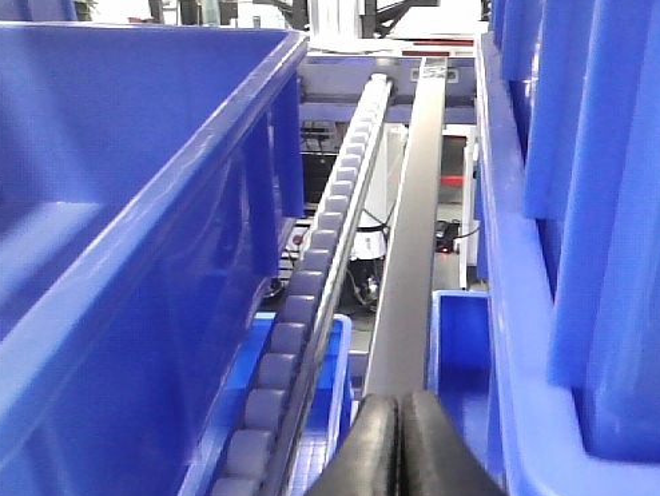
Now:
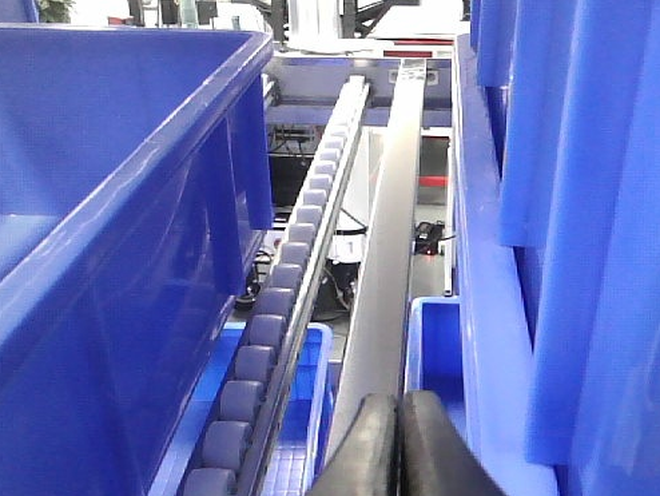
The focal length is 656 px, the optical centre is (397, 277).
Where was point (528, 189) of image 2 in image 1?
[550, 167]
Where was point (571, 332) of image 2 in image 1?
[587, 272]
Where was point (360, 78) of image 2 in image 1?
[382, 76]
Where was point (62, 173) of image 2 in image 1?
[107, 163]
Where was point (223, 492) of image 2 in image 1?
[264, 452]
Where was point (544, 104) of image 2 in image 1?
[565, 92]
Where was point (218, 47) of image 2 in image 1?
[257, 45]
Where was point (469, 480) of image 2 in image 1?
on the gripper
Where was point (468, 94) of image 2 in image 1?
[492, 87]
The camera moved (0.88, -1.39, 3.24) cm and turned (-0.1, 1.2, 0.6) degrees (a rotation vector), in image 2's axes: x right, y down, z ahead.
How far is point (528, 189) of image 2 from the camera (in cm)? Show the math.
In image 1: (550, 167)
Lens distortion: small
Corrected for the turn = (550, 167) rotated by (0.1, -1.2, -0.6) degrees = (534, 165)
Disparity in y = 165 - 189 = -24 px
Pixels from centre = 165 - 277 = -112 px
Depth = (focal length × move down - pixels from centre × move ahead) / disparity = (656 × (-1.39) - (-112) × 3.24) / (-24) = (-911.84 - (-362.88)) / (-24) = -548.96 / (-24) = 22.9 cm
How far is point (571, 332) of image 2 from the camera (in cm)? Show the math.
In image 1: (587, 272)
Lens distortion: small
Corrected for the turn = (587, 272) rotated by (0.1, -1.2, -0.6) degrees = (572, 269)
Disparity in y = 269 - 332 = -63 px
Pixels from centre = 269 - 277 = -8 px
Depth = (focal length × move down - pixels from centre × move ahead) / disparity = (656 × (-1.39) - (-8) × 3.24) / (-63) = (-911.84 - (-25.92)) / (-63) = -885.92 / (-63) = 14.1 cm
